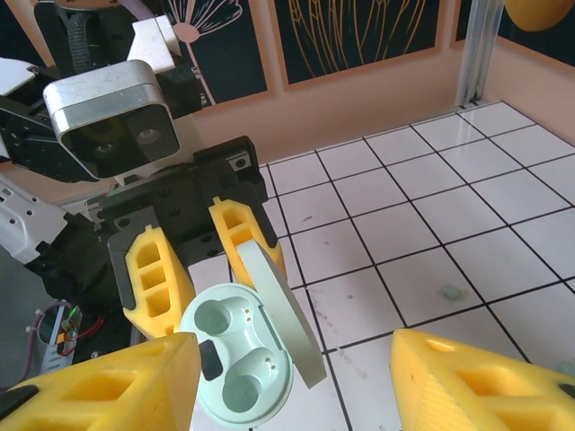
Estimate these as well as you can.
Q: Measured from the camera, is the case seen at (238, 364) farther than the mint earbud seen at (446, 292)? Answer yes or no.
A: no
Q: Report the depth value at the point at (388, 20).
A: 65.9 cm
Q: So how far away from us is the point at (188, 57) in this picture?
A: 61.9 cm
Q: I'd like the distance from the camera to the point at (149, 382).
A: 6.5 cm
Q: Find the real distance, not the image one, between the point at (188, 57) and the mint earbud seen at (446, 292).
A: 55.9 cm
Q: Estimate the camera's range to the point at (519, 283).
A: 43.4 cm
Q: Say which is nearer to the lens: the point at (380, 159) or the point at (158, 252).
A: the point at (158, 252)
